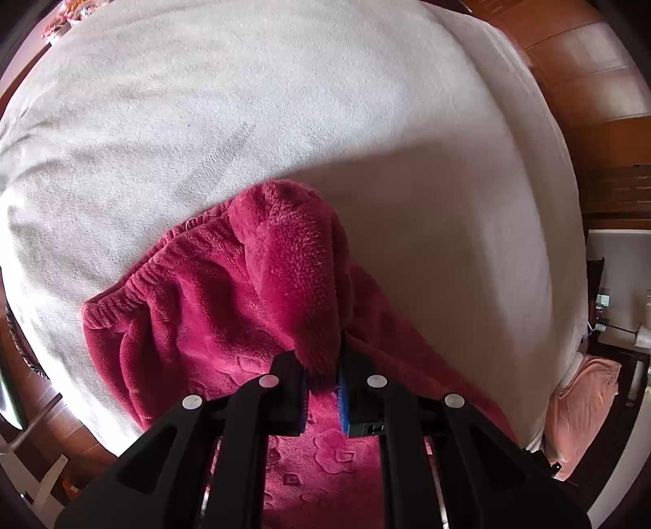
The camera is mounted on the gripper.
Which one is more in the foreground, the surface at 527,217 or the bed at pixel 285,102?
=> the bed at pixel 285,102
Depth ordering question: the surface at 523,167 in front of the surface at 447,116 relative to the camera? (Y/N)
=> N
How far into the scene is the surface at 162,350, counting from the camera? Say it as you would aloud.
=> twenty-one centimetres
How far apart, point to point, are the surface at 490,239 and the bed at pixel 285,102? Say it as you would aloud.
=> twenty-seven centimetres
